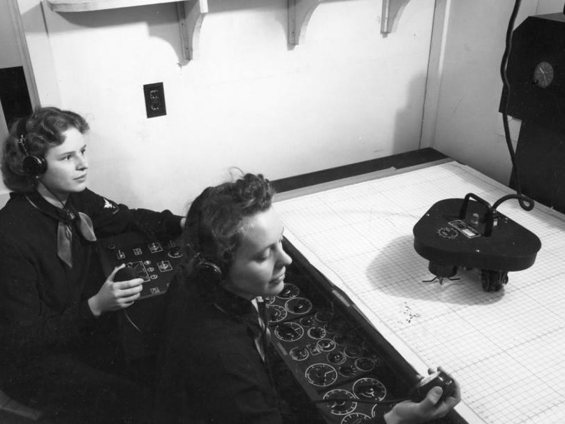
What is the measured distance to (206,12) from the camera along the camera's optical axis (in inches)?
61.8

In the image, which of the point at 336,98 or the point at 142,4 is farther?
the point at 336,98

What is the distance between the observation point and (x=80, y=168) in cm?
143

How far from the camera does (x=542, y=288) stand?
4.37ft

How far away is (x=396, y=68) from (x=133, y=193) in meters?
1.07

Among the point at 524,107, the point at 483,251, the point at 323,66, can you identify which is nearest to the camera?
the point at 483,251

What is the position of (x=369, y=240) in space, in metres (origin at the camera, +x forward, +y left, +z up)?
(1.52, -0.23, -0.08)

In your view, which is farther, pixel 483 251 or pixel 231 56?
pixel 231 56

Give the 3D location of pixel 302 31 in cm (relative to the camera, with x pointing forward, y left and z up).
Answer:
(184, -7, 59)

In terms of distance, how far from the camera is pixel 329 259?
1.44 meters

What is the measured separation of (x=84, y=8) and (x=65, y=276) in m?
0.67

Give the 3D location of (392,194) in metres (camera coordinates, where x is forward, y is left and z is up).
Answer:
(1.76, -0.34, 0.05)

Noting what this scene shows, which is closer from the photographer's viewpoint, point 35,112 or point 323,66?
point 35,112

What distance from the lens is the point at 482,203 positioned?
1.37 m

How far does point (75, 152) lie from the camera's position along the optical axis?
1420 mm

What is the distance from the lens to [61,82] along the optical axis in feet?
5.27

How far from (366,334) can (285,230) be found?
1.45 ft

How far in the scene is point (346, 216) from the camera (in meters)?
1.65

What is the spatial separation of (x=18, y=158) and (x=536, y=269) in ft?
4.28

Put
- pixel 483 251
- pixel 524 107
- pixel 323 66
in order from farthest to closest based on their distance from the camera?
pixel 323 66 → pixel 524 107 → pixel 483 251

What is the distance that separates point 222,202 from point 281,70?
1017mm

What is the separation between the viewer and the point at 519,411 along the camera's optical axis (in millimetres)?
1016

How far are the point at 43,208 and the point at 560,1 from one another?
152 centimetres
